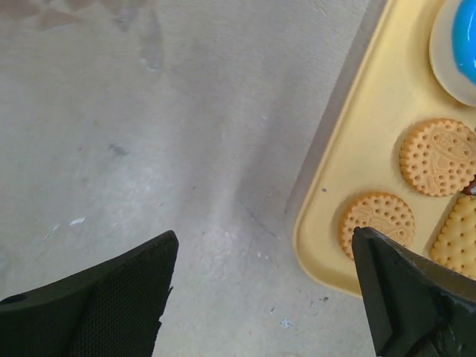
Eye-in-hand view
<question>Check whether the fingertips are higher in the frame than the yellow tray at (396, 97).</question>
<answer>No.</answer>
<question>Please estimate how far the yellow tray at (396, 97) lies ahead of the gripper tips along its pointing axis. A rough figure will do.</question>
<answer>About 3in.</answer>
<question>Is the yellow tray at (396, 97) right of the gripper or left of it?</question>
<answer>Right.</answer>
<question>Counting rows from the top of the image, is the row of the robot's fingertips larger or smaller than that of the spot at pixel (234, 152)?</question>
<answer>Larger.</answer>
